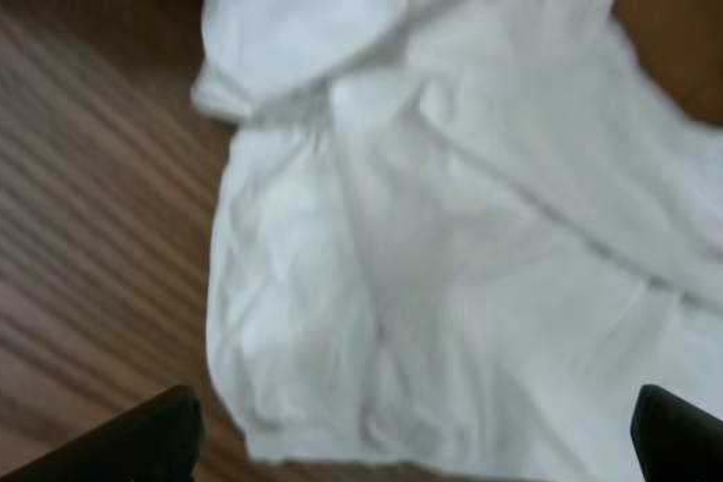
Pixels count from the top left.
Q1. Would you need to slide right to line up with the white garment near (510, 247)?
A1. yes

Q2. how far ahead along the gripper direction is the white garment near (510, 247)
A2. Roughly 129 mm.

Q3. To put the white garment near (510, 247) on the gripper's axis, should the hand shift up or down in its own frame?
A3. Down.

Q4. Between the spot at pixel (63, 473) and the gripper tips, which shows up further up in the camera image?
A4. The gripper tips.

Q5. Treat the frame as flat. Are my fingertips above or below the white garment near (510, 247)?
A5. Below.

